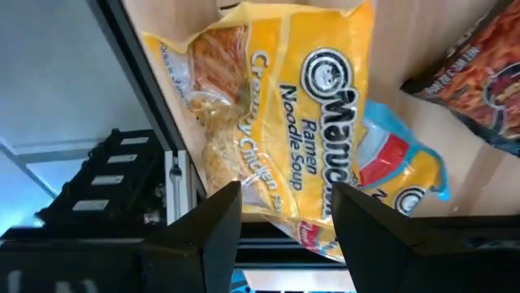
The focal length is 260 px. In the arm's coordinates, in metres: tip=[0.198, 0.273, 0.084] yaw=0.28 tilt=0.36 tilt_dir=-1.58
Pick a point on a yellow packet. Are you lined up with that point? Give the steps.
Yellow packet: pixel (283, 114)
Going straight down, the gripper lands at: (290, 146)
Error right in the image ≈ -0.005 m
Error up in the image ≈ 0.017 m
Image right, in the arm's axes = (cos(yaw), sin(yaw)) = (cos(0.28), sin(0.28)) = (0.961, 0.276)
Image up, in the arm's axes = (-sin(yaw), cos(yaw)) = (-0.276, 0.961)
Move = error right × image right + error up × image up = -0.005 × (0.961, 0.276) + 0.017 × (-0.276, 0.961) = (-0.009, 0.015) m
Target = tip + move = (0.198, 0.273) + (-0.009, 0.015) = (0.189, 0.288) m
Length of the move = √((-0.009)² + 0.015²) = 0.017 m
Lined up (within 0.02 m)? 0.017 < 0.02, so yes
